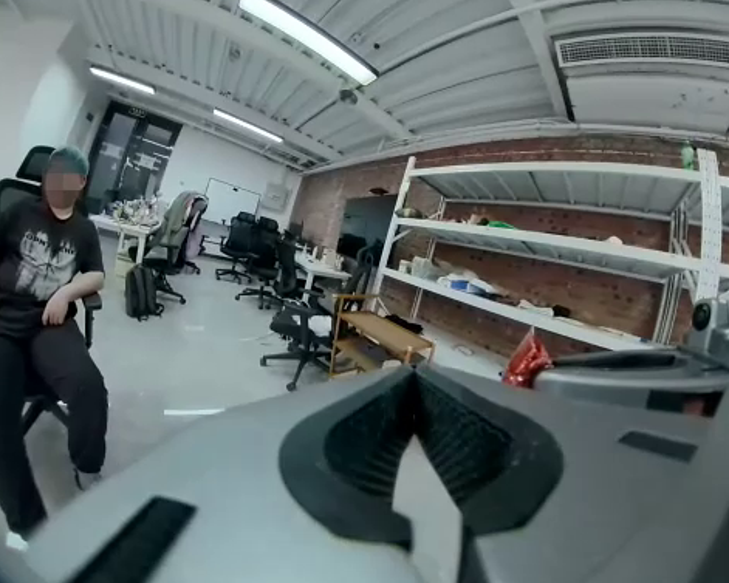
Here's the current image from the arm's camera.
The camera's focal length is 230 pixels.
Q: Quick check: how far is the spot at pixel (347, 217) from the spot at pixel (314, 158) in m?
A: about 2.62 m
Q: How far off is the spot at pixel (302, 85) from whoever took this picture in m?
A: about 2.26 m
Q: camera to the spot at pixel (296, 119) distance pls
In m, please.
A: about 3.24 m
